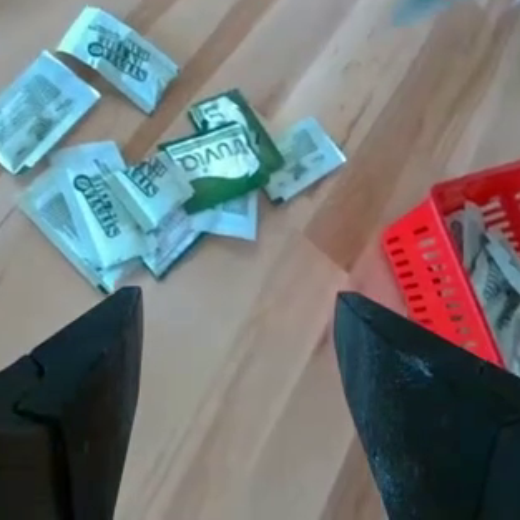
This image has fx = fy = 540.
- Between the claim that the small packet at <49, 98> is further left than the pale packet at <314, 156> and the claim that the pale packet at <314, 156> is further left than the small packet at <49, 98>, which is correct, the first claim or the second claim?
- The first claim
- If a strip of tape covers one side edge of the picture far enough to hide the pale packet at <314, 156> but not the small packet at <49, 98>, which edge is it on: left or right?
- Right
